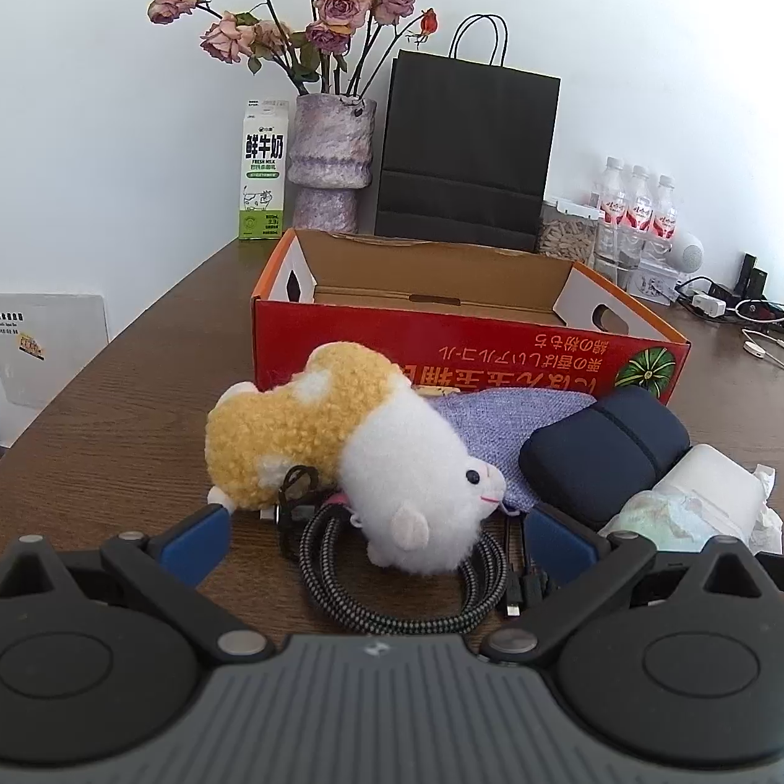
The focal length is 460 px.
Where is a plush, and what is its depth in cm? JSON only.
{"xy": [349, 416], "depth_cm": 19.6}
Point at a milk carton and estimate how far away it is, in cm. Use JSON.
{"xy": [267, 120], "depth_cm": 60.8}
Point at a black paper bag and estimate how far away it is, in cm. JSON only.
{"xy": [469, 132], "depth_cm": 60.2}
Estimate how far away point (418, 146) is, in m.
0.616
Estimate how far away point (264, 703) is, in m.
0.046
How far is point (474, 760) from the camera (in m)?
0.037
